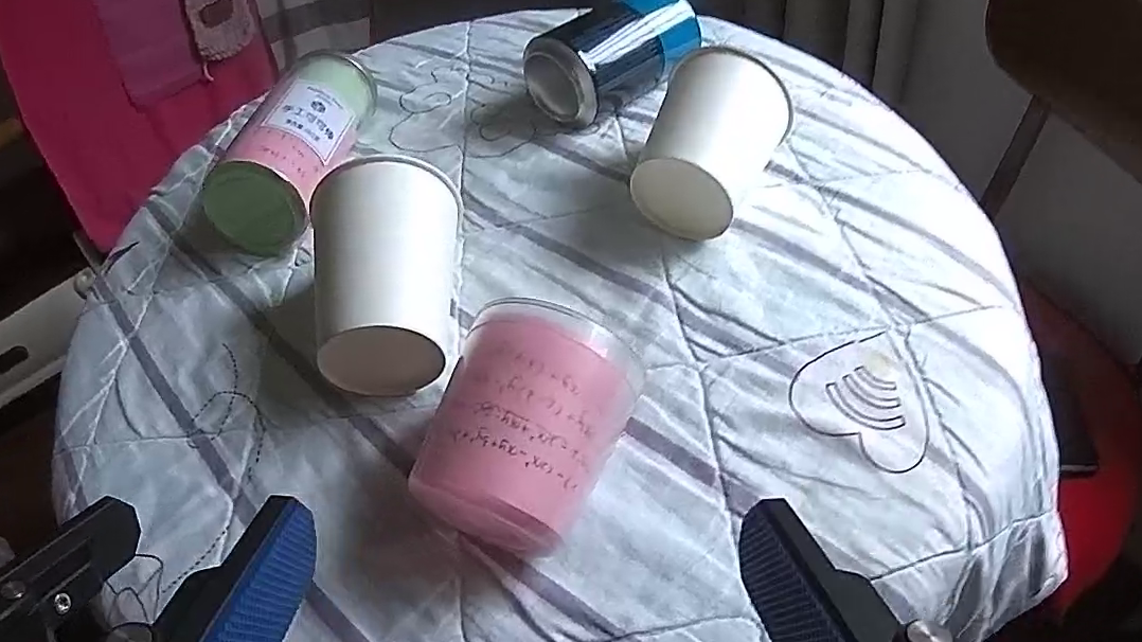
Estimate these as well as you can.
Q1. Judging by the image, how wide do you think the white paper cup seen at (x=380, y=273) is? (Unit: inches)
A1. approx. 2.4 inches

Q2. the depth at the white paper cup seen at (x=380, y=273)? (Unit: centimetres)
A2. approx. 24.7 centimetres

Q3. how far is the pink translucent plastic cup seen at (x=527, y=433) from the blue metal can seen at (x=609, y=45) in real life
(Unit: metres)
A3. approx. 0.265 metres

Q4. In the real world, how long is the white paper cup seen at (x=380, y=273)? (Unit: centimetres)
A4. approx. 10.3 centimetres

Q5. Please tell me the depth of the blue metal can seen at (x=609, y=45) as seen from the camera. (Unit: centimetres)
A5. approx. 35.6 centimetres

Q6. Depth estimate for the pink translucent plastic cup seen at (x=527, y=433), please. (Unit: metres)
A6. approx. 0.191 metres

